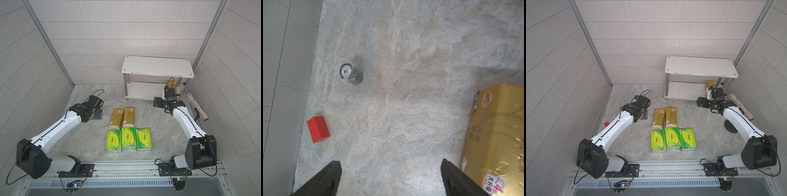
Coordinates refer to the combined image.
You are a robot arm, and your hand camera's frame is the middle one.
closer: the red block located at (318,129) or the spot at (482,125) ... The spot at (482,125)
the spot at (384,188) depth from viewpoint ... 9.4 inches
the spot at (384,138) to the red block located at (318,129) straight line ... 6.6 inches
Distance (the spot at (482,125), the spot at (371,111)) ... 8.6 inches
the spot at (274,7) camera depth ... 11.3 inches
deeper of the spot at (317,91) and the spot at (371,111) ... The spot at (317,91)
more remote of the spot at (512,123) and the spot at (384,138) ... The spot at (384,138)
